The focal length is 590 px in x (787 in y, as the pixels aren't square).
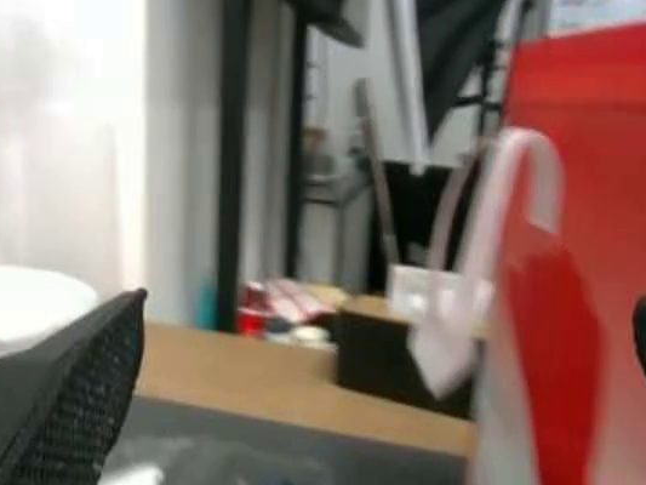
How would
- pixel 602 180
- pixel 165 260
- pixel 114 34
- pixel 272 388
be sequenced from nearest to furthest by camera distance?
1. pixel 602 180
2. pixel 272 388
3. pixel 114 34
4. pixel 165 260

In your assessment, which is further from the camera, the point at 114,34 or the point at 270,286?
the point at 270,286

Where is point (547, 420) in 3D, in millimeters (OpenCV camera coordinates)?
(107, 64, 275)

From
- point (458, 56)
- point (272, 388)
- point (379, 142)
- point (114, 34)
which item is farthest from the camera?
point (379, 142)

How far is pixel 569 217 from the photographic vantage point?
256mm

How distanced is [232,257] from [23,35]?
40.7 cm

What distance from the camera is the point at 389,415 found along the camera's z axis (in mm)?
684

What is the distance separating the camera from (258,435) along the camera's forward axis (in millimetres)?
614

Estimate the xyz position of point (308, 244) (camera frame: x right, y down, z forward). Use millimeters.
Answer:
(-48, 9, 1954)

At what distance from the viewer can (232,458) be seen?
0.57m

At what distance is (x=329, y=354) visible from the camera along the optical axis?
845mm

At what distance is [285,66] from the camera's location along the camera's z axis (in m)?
1.37

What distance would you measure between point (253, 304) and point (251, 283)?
3.8 centimetres

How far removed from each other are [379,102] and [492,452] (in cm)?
244.3

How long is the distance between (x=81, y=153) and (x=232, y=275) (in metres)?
0.30

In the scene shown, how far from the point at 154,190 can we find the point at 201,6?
26.6 centimetres

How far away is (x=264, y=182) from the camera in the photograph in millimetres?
1294

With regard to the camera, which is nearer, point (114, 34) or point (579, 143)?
point (579, 143)

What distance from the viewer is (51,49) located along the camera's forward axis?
88.3cm

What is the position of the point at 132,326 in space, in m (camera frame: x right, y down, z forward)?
(-0.037, 0.012, 0.113)

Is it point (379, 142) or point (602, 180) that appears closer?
point (602, 180)

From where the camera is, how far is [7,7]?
0.89m

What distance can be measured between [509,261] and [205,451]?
0.37 metres
